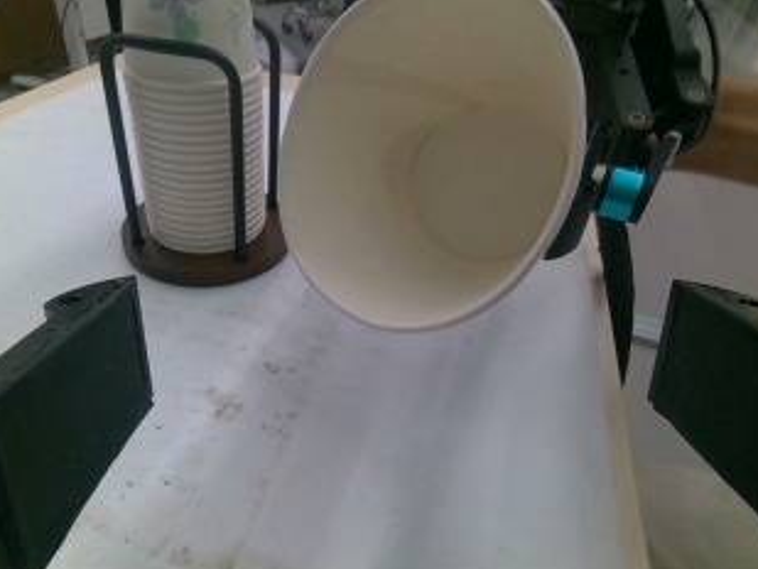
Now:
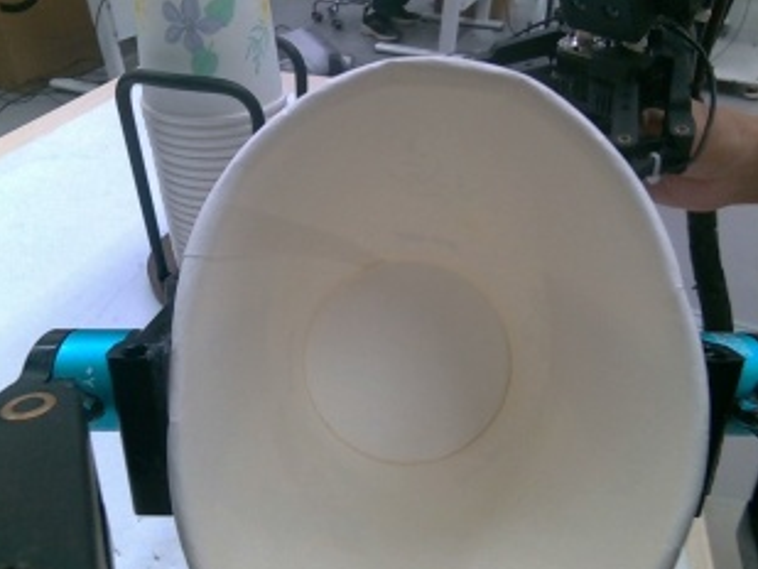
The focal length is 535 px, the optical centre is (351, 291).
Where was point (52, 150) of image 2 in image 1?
[24, 128]
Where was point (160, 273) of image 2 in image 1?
[135, 238]
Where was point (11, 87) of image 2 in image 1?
out of view
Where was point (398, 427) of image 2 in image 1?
[360, 319]
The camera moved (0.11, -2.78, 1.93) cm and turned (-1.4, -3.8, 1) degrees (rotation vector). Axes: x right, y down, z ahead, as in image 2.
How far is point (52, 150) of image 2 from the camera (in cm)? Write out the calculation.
Match in image 1: (24, 128)
Lens distortion: small
Without the rotation = (24, 128) rotated by (1.4, 3.8, -1) degrees = (66, 125)
Disparity in y = 125 - 150 = -25 px
Pixels from centre = 125 - 291 = -166 px
Depth = (focal length * move down - pixels from centre * move ahead) / disparity = (535 * (-2.78) - (-166) * 1.93) / (-25) = (-1487.3 - (-320.38)) / (-25) = -1166.92 / (-25) = 46.7 cm
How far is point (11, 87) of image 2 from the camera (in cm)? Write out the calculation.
Match in image 1: out of view, so can't triangulate
Estimated depth ≈ 220.7 cm
